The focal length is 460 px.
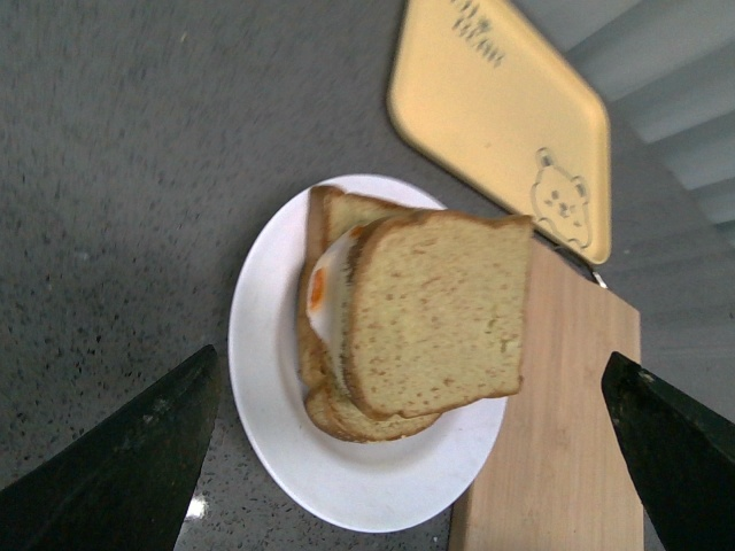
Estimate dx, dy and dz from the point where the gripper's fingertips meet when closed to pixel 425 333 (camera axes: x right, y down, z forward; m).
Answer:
(0.021, 0.005, 0.131)

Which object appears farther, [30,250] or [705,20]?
[705,20]

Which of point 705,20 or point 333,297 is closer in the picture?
point 333,297

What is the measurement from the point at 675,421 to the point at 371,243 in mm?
146

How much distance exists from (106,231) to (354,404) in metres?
0.142

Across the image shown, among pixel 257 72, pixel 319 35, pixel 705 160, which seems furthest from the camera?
pixel 705 160

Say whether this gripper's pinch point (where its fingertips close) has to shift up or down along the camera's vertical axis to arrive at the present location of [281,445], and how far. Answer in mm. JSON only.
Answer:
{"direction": "down", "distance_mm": 56}

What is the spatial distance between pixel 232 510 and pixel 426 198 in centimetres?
20.9

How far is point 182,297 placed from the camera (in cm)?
22.6

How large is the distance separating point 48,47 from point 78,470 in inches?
9.03

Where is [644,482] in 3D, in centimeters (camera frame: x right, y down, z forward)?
(5.4, 3.9, 8.7)

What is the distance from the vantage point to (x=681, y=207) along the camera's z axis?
70.0 cm

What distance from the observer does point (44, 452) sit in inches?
7.18

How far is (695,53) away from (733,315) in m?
0.436

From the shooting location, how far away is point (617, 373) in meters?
0.096

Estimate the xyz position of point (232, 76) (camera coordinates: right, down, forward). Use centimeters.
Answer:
(-8.0, -12.3, 27.1)

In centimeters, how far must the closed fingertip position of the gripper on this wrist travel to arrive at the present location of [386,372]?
12.0

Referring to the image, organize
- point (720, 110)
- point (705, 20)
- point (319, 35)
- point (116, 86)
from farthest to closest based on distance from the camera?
1. point (720, 110)
2. point (705, 20)
3. point (319, 35)
4. point (116, 86)

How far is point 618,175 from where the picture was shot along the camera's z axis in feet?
1.907

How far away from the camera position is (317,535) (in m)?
0.247

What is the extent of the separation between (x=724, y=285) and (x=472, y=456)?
690 millimetres

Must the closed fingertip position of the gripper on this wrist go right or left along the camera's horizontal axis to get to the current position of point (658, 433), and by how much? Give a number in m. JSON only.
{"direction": "right", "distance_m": 0.044}

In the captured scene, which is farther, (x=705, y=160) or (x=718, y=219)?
(x=718, y=219)

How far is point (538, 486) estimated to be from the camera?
340 millimetres

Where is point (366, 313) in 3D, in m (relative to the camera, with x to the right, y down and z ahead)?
(0.000, 0.014, 0.210)

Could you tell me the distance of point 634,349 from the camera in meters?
0.476

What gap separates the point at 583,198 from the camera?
50.6cm
